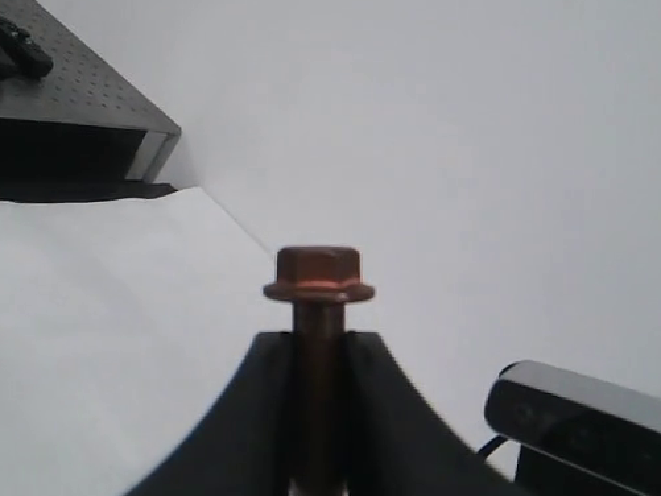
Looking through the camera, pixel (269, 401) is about 9 cm away.
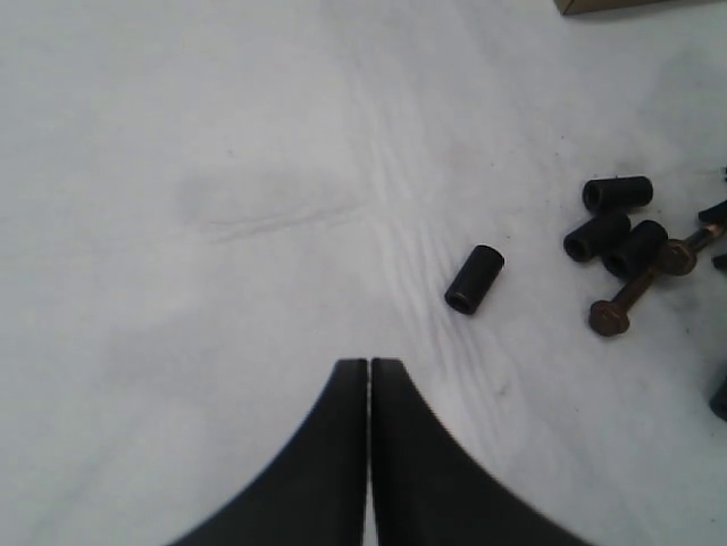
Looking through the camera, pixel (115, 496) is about 23 cm away.
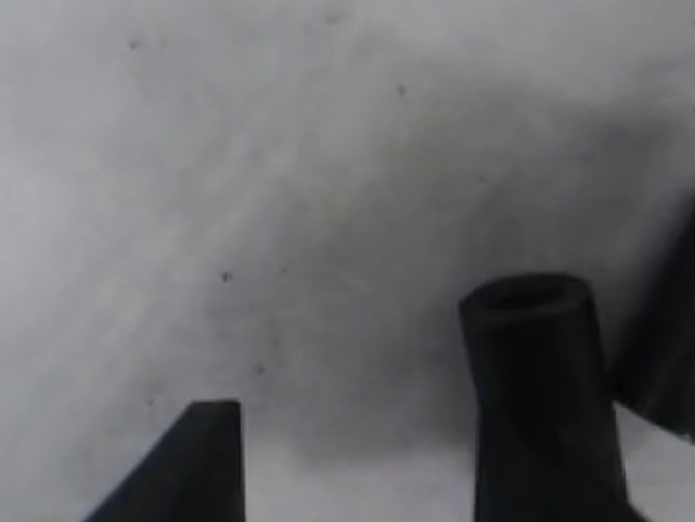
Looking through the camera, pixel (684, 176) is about 13 cm away.
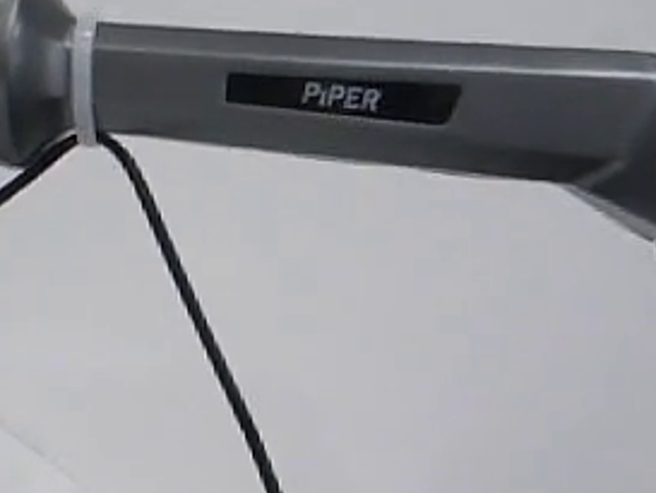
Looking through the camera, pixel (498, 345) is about 70 cm away.
